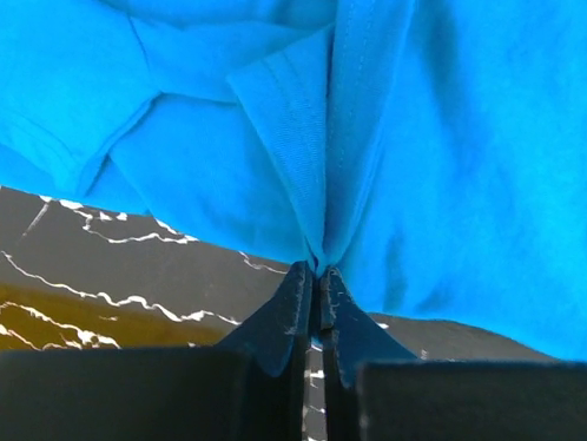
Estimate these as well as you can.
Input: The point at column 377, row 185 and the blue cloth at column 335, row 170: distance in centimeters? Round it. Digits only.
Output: 2
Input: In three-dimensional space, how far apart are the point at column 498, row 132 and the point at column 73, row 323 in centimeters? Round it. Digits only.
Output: 25
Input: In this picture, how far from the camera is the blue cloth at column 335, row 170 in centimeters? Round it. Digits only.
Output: 15
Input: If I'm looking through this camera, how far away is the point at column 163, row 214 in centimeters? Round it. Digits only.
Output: 21
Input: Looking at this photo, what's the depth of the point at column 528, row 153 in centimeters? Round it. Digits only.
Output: 14
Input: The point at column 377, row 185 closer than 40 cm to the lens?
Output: Yes.
